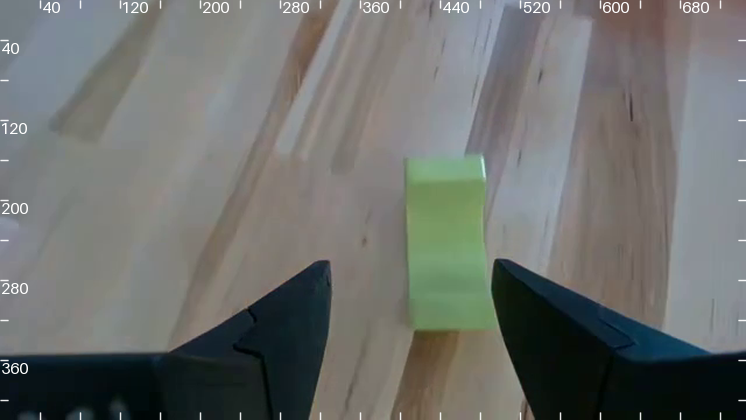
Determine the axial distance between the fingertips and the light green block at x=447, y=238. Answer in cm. 3.5cm
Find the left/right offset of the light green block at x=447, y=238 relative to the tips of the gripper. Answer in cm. 1.5cm right
